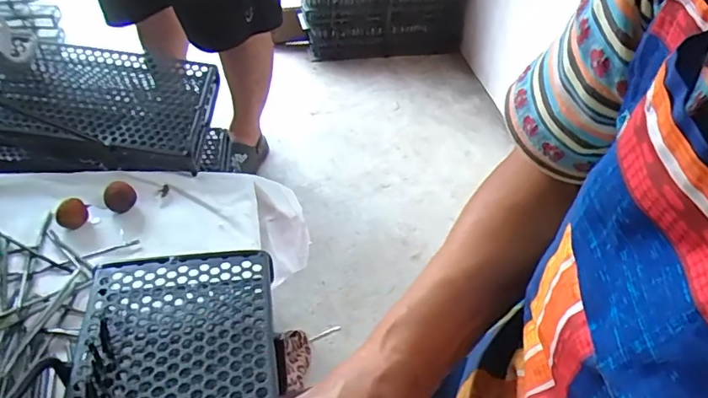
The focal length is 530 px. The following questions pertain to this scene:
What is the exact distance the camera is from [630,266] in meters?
0.155

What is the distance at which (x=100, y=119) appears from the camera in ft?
2.274

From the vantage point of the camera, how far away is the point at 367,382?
0.878 feet

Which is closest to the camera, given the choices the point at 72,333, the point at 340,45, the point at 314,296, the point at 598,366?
the point at 598,366

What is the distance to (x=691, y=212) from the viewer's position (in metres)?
0.132

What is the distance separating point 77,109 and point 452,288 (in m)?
0.614

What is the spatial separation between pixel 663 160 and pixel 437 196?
1.438m

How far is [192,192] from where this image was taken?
668 millimetres

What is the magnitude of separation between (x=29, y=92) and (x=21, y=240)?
0.763 feet

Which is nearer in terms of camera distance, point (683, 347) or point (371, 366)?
point (683, 347)

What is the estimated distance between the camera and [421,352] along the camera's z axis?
289 millimetres

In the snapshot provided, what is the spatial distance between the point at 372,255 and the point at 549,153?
1.111m

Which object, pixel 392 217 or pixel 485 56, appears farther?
pixel 485 56

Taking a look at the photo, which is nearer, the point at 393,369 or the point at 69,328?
the point at 393,369

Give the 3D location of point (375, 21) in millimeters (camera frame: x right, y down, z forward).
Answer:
(93, -765, 2279)

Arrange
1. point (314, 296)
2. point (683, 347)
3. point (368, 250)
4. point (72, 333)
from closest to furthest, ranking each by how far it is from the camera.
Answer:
point (683, 347) → point (72, 333) → point (314, 296) → point (368, 250)

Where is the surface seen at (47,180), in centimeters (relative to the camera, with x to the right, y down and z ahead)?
(-38.8, -2.3, 67.0)

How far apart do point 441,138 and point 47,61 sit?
1308 millimetres

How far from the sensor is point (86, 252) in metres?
0.580

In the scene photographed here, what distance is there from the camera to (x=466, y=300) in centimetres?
31.7

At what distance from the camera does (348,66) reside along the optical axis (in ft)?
7.574

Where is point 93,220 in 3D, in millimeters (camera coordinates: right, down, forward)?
(-309, 26, 628)

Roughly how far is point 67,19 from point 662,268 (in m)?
2.611
